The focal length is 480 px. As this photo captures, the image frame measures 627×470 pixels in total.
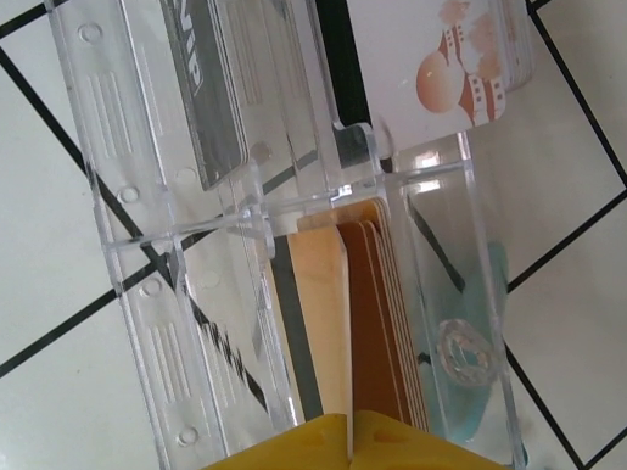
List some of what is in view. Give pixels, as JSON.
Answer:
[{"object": "clear tray", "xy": [146, 208]}, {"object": "tan-orange credit card", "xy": [322, 318]}]

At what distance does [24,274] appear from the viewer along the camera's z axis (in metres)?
0.183

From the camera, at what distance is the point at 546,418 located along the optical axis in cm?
21.9

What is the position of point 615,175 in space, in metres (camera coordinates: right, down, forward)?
(0.147, -0.029, 0.227)

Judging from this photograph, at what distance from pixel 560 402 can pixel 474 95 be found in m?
0.187

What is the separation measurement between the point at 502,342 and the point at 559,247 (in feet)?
0.176

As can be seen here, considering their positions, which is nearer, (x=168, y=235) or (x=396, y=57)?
(x=396, y=57)

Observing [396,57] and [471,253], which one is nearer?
[396,57]

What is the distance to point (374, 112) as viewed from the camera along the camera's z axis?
10.8 cm

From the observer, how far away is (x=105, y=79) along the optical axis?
0.188m

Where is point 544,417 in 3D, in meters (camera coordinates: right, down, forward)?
(0.111, 0.087, 0.219)

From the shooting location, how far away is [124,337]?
18.8 cm

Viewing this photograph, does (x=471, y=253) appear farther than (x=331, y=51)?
Yes

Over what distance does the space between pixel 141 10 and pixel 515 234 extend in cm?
18.2

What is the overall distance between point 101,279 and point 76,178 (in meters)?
0.039

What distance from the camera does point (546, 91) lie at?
0.725 feet

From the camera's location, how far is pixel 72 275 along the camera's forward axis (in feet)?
0.609

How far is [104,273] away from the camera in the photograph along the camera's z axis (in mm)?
187
